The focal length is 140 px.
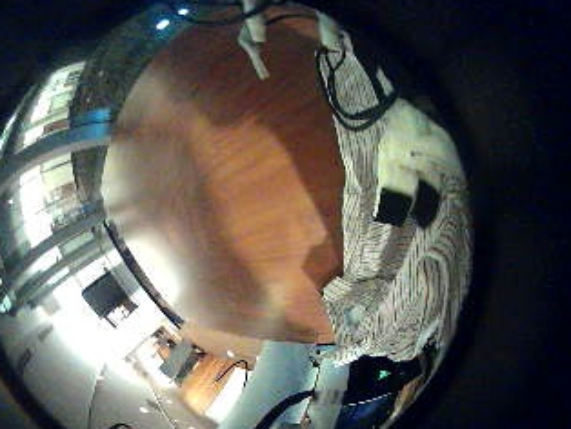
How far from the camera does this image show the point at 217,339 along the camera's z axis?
6.624ft

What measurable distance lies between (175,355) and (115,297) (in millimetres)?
3365

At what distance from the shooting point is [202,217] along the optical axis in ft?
0.517

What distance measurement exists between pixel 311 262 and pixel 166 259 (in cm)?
28.9

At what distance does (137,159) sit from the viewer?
0.449 feet

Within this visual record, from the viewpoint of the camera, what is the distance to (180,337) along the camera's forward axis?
2879mm

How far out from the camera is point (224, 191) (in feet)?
0.471

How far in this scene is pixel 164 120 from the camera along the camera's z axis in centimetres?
11.7

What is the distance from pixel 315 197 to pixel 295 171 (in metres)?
0.030

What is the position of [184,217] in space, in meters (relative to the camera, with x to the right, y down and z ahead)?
(-0.145, -0.001, 0.162)

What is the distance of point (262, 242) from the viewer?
0.517 feet

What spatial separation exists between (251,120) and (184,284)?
1.096 feet

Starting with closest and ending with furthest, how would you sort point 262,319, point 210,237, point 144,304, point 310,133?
point 310,133 → point 210,237 → point 262,319 → point 144,304

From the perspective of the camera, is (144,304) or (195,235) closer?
(195,235)

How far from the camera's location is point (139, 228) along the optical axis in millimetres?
191

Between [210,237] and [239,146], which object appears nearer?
[239,146]

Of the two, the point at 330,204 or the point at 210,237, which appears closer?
the point at 330,204

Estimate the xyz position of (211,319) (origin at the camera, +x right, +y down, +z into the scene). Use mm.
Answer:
(-171, 275, 252)

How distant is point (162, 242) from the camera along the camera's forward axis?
0.622 feet

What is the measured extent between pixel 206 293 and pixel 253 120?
0.302 meters

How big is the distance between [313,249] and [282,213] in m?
0.052

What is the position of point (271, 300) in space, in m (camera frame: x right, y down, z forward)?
(-0.013, 0.132, 0.187)

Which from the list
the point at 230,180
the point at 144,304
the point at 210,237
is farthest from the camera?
the point at 144,304
